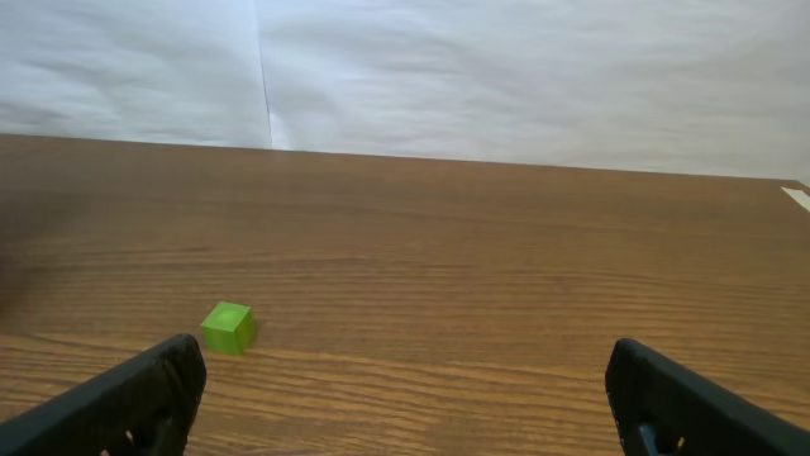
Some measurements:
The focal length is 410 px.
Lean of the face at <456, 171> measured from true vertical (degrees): 90°
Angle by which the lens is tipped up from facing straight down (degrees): 57°
